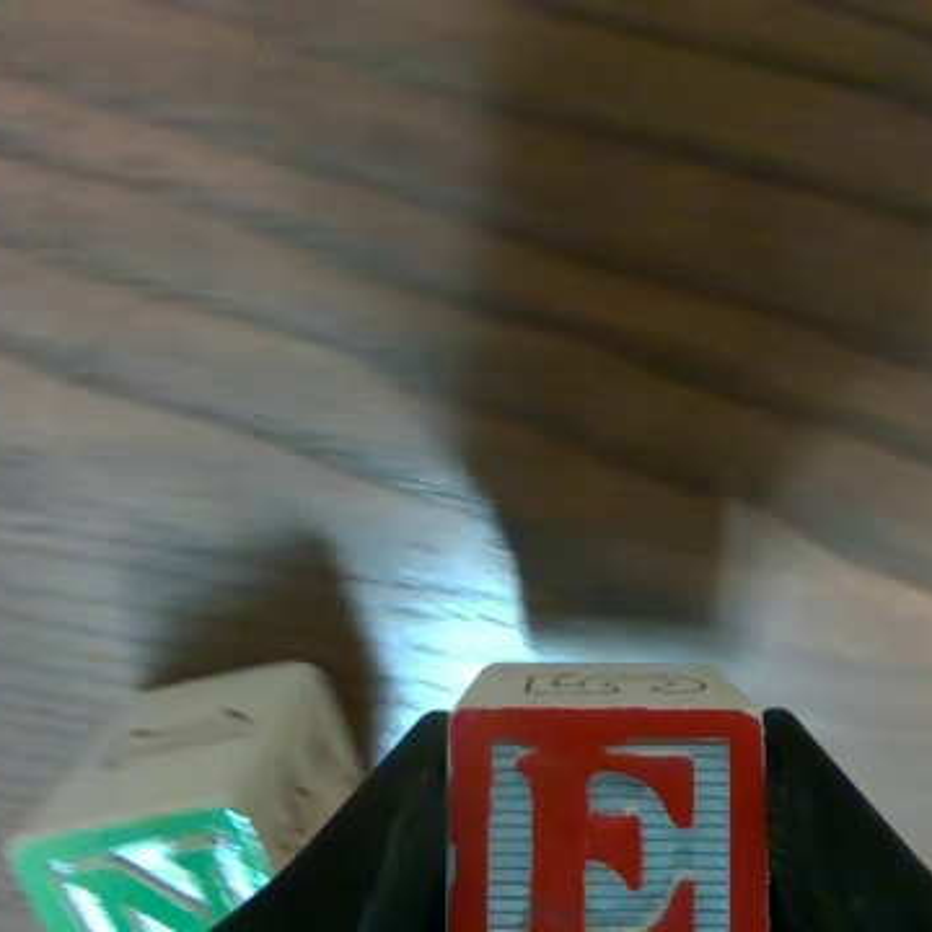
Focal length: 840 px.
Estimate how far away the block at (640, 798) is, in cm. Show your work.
Physical size ≈ 2.8 cm
Edge pixels: (449, 798), (762, 798)
Size in the image = 762 - 449 = 313 px
Depth = focal length * physical size / size in the image = 840 * 2.8 / 313 = 7.5 cm
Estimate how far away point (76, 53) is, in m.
0.10
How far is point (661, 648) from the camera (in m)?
0.12
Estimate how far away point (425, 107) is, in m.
0.10
